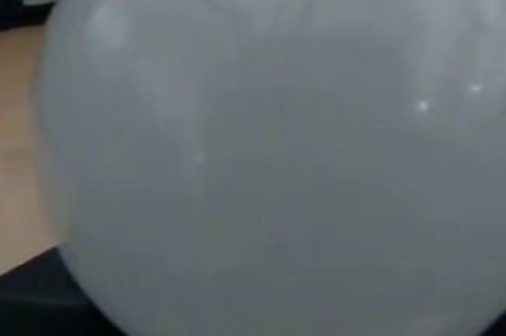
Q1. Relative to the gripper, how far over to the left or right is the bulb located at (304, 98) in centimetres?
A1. left 0.6

